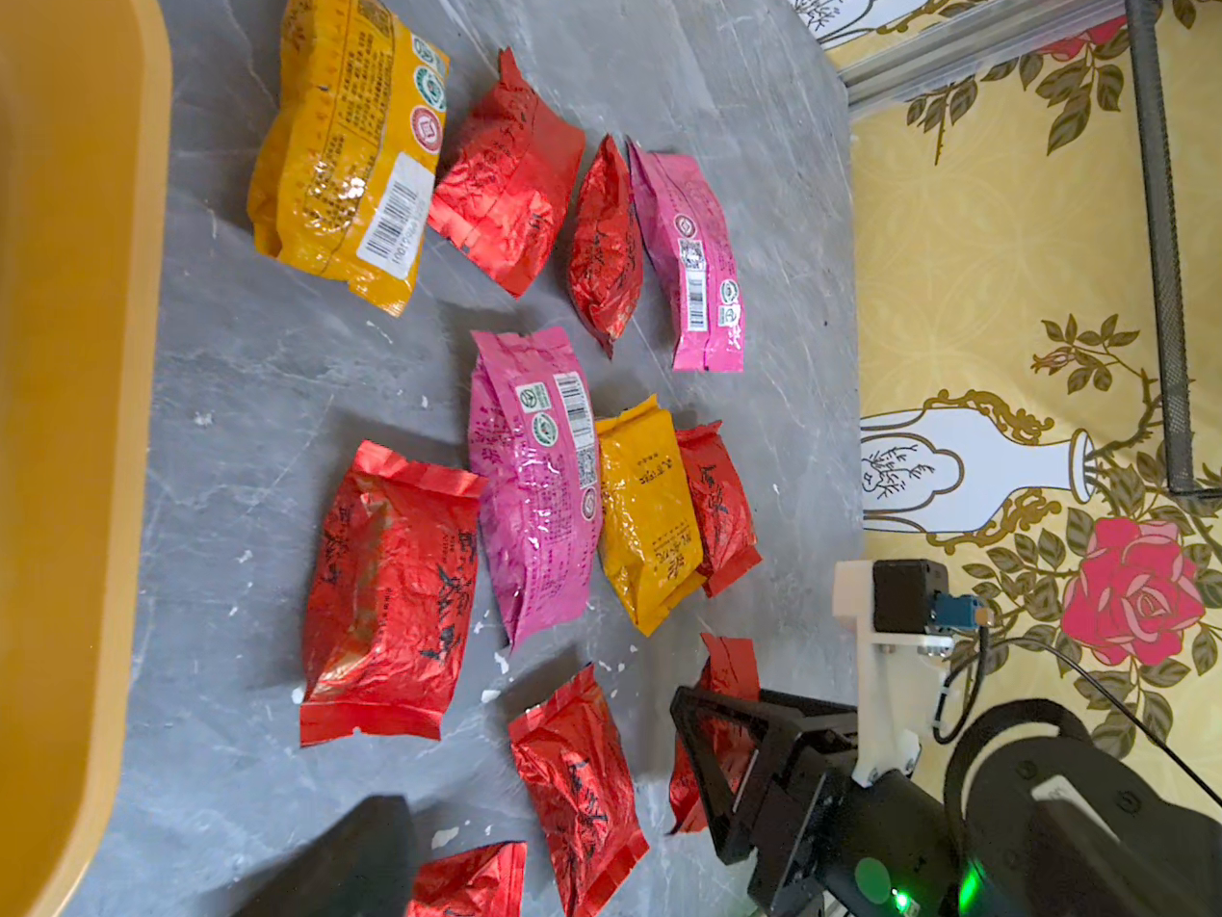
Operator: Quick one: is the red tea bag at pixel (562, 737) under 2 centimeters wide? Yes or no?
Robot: No.
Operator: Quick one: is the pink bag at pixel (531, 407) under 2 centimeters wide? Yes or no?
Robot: No.
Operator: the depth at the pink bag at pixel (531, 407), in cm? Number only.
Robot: 27.8
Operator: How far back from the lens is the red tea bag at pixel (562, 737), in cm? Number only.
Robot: 29.9
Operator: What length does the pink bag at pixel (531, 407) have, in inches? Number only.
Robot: 5.1
